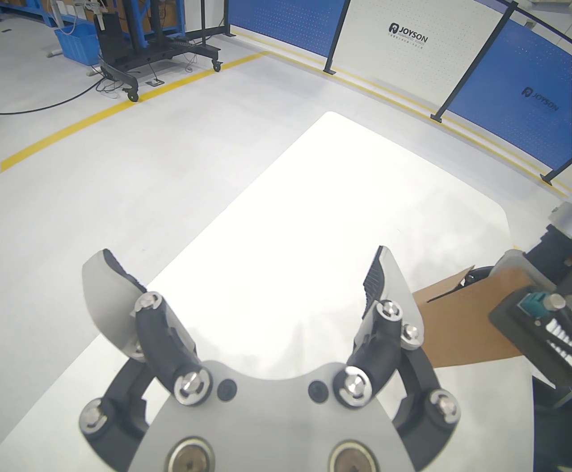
For this photo, is the spot at [187, 190] or the spot at [267, 202] closer to the camera?
A: the spot at [187, 190] B: the spot at [267, 202]
-> B
Report the depth value at the spot at [461, 331].
A: 8.7 inches B: 5.0 inches
-> A
whats closer to the camera the spot at [449, 63] or the spot at [232, 330]
A: the spot at [449, 63] B: the spot at [232, 330]
-> B
Please determine whether the spot at [280, 264] is closer to the camera than the spot at [283, 181].
A: No B: Yes
-> B
Distance of the spot at [461, 331] relative to the spot at [187, 190]?
A: 171.5 inches B: 73.9 inches C: 112.6 inches D: 48.5 inches
-> D
